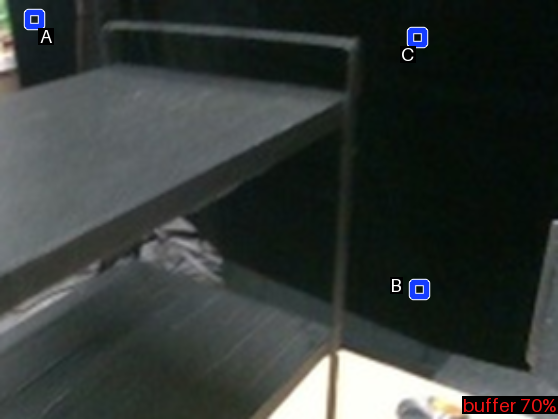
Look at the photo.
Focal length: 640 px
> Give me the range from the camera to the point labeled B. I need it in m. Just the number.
1.39
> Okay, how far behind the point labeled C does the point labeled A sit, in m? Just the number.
0.23
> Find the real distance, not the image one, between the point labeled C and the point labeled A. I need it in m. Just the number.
0.88
